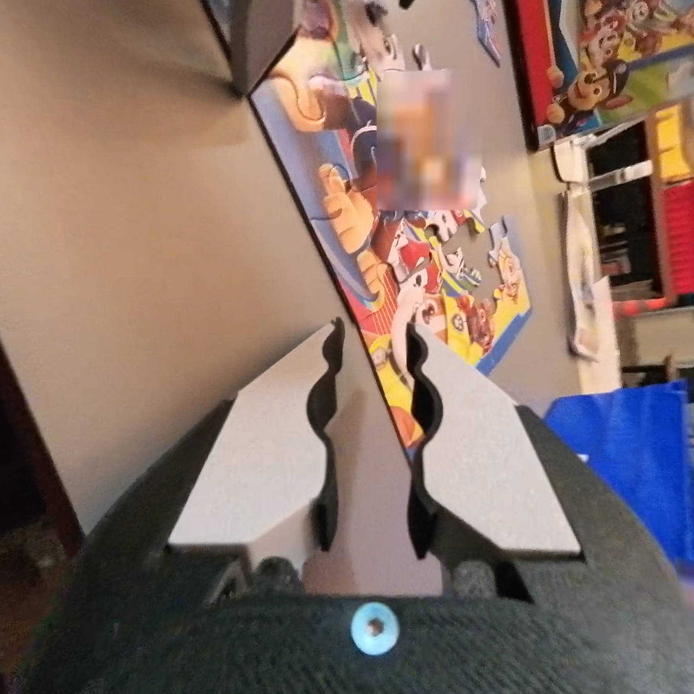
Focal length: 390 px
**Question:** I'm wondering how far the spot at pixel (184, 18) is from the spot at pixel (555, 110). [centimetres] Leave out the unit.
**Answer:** 35.5

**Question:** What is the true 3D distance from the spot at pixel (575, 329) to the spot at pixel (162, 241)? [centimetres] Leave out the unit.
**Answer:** 44.5

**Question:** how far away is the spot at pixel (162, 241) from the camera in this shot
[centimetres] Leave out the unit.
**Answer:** 11.3

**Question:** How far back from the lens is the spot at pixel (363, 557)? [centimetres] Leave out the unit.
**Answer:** 15.8

